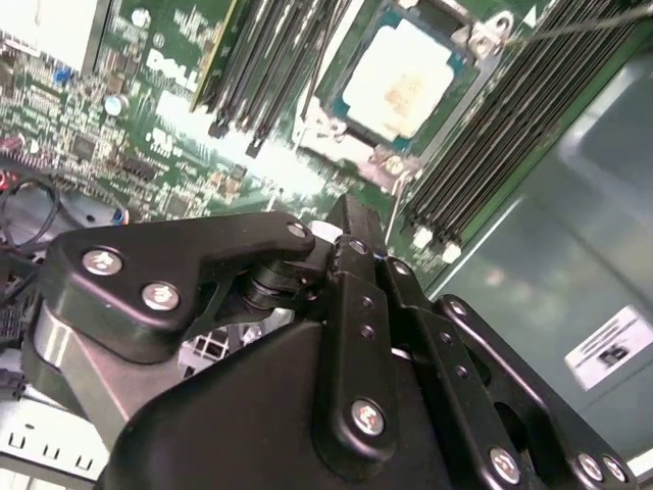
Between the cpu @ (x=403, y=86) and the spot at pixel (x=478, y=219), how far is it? Roughly 9.2 cm in a straight line.
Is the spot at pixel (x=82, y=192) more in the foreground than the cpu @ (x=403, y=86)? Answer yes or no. no
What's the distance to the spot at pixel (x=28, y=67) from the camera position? 20.4 cm or so.
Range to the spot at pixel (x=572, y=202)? It's roughly 18.9 cm from the lens.
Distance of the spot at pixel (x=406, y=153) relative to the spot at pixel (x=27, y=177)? roughly 21.1 cm
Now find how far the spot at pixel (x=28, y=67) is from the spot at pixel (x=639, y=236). They're about 29.0 cm apart.
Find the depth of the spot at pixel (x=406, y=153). Estimated at 21.7 cm.
